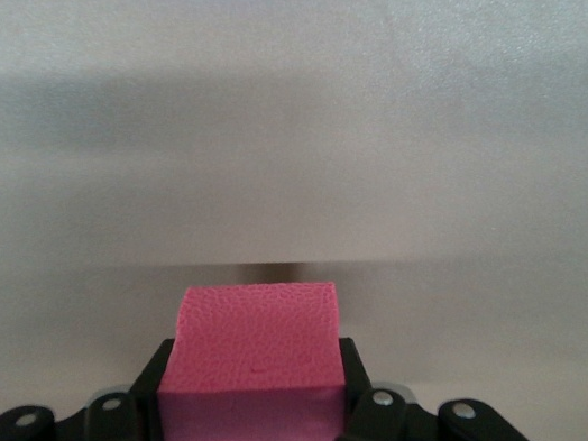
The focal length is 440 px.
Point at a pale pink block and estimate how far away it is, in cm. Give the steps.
Position in the image: (251, 392)
Endpoints: (165, 373), (342, 373)
Apparent size = 342 - 165 = 177 px
Physical size ≈ 5.2 cm
Distance from the camera = focal length × physical size / apparent size = 440 × 5.2 / 177 = 12.9 cm
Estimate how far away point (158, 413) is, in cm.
12.6
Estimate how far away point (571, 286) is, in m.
0.203
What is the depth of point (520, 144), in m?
0.184
